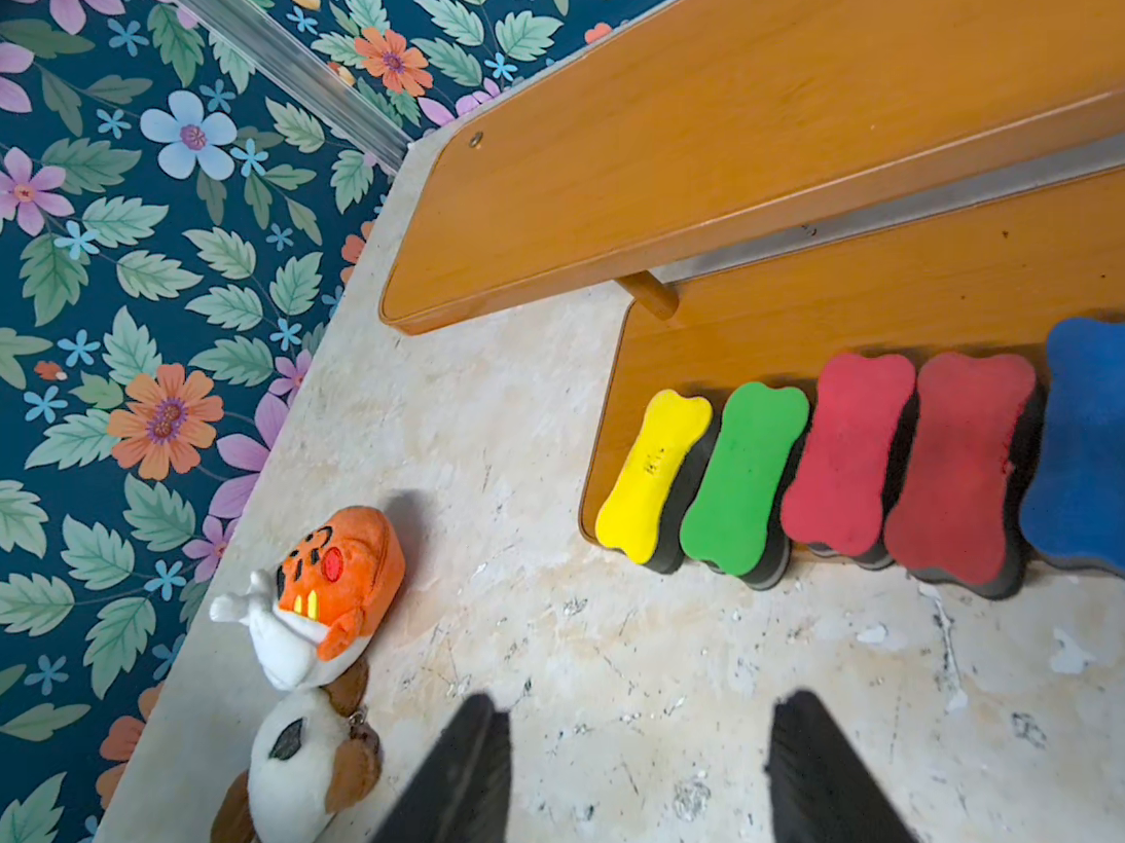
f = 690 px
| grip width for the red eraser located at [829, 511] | 0.029 m. |
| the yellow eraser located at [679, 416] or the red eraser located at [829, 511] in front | The red eraser. |
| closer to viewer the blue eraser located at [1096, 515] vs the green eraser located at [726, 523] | The blue eraser. |
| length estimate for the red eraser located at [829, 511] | 0.067 m. |
